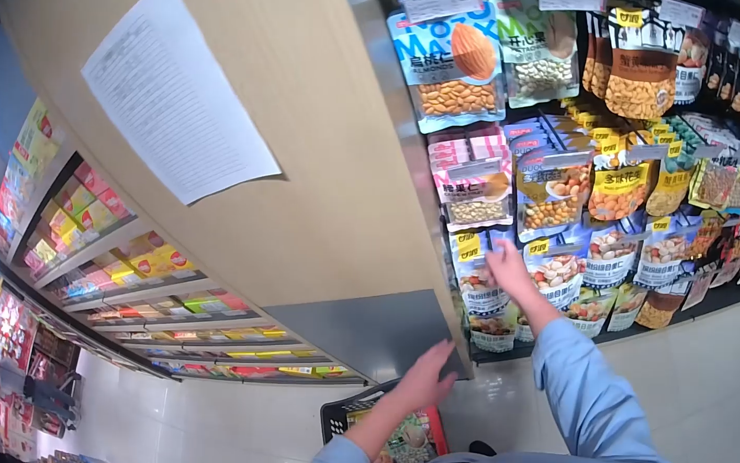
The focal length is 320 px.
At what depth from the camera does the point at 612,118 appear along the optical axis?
0.540 metres

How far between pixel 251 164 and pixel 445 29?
35.7 cm

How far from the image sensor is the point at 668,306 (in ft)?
2.870

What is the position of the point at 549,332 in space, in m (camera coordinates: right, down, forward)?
(0.273, 0.153, 0.418)

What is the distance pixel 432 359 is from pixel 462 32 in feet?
1.870

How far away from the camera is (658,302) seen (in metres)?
0.903

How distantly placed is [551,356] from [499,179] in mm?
389

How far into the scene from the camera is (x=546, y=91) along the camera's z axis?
0.536 m

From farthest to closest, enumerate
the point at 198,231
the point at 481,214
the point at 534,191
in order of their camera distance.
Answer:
the point at 481,214 > the point at 534,191 > the point at 198,231

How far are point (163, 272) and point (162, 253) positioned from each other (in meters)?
0.085

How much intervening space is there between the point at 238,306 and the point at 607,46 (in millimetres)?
1149

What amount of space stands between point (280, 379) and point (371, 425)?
128.1 centimetres

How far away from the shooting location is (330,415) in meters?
1.054

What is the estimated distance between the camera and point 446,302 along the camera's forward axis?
0.674 meters

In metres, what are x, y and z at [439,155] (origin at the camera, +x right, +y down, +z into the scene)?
(0.141, -0.158, 0.640)

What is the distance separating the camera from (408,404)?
0.472 meters

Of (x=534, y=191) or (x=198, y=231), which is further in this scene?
(x=534, y=191)

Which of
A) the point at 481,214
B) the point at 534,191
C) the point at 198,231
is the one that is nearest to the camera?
the point at 198,231

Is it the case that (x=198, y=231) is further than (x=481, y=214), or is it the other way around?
(x=481, y=214)

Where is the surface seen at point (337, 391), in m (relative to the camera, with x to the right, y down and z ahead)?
(-0.183, 0.802, 1.479)

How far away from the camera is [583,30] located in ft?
1.375

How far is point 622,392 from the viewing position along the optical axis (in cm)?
29.1

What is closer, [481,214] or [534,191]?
[534,191]
